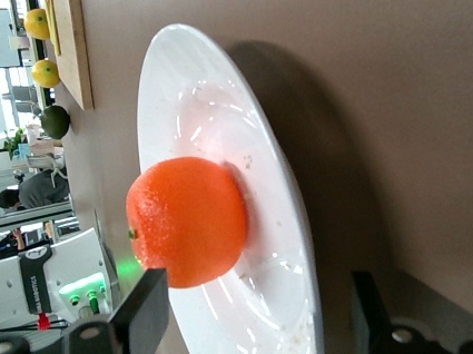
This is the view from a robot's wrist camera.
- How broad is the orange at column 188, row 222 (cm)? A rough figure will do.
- 6cm
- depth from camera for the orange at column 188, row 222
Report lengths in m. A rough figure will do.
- 0.22m
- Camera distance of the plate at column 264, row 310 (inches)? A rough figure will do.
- 10in
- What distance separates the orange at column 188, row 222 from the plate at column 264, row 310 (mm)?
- 73mm
